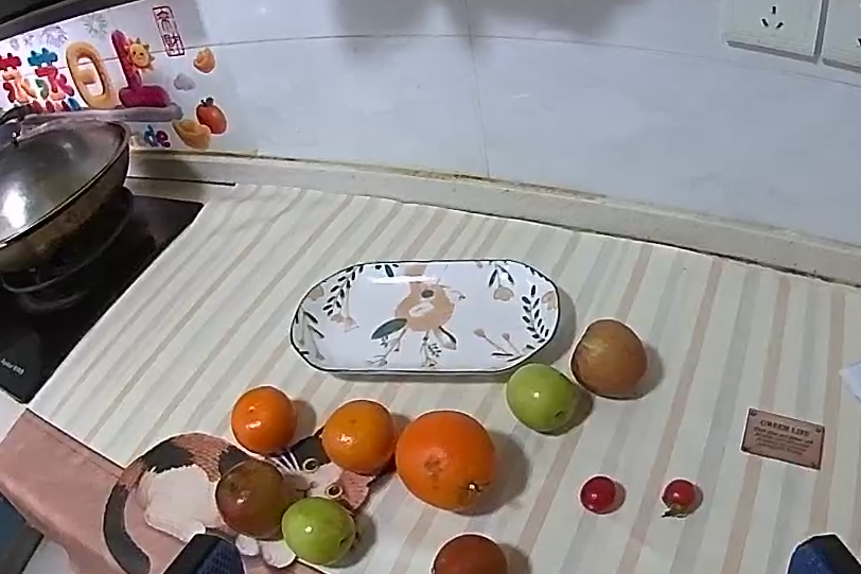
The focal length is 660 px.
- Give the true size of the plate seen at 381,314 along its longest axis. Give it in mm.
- 279 millimetres
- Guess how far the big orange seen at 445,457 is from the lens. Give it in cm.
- 49.1 centimetres
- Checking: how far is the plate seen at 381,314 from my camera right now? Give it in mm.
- 685 millimetres
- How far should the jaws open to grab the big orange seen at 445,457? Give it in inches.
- 3.2 inches
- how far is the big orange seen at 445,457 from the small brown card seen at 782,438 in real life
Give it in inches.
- 11.6 inches
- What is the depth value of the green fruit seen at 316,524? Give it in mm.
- 479 millimetres
